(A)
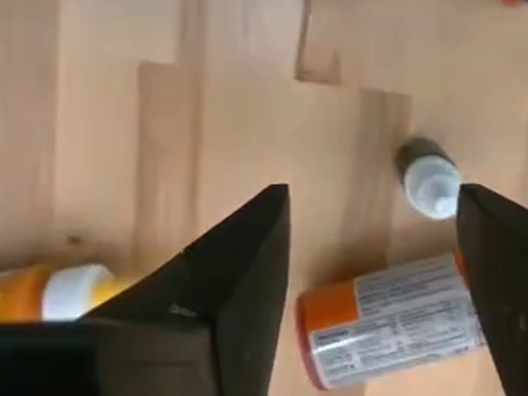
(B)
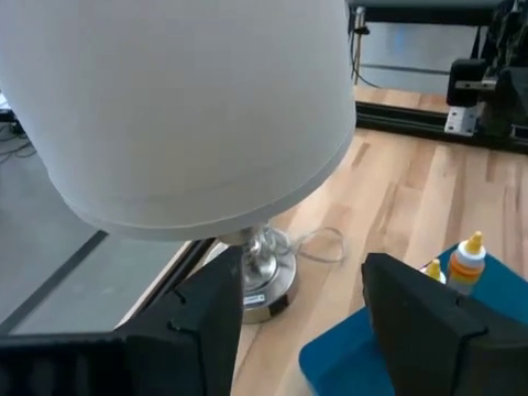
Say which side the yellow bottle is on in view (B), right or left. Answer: right
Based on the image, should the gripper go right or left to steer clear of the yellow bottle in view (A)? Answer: right
